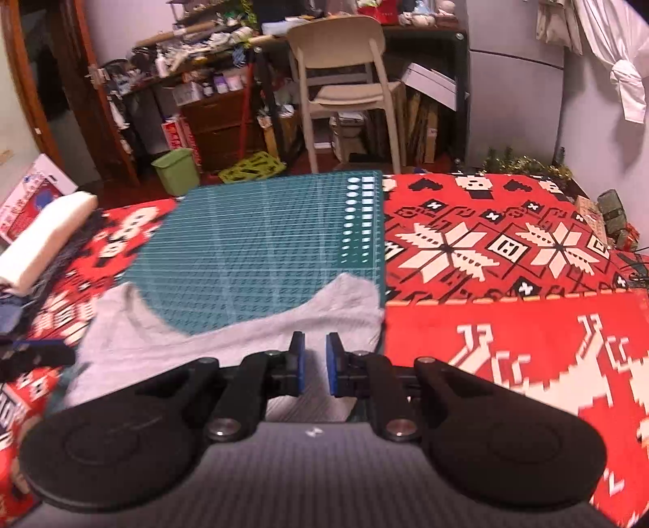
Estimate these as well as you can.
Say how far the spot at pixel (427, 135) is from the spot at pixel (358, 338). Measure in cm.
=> ~144.9 centimeters
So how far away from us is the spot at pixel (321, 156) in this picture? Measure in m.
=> ~1.671 meters
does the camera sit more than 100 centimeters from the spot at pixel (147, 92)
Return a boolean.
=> True
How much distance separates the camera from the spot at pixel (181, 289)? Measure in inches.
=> ~11.0 inches
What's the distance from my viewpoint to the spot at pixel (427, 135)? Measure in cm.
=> ~132.9 centimeters
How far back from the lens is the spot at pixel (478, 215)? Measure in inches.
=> ~11.3 inches
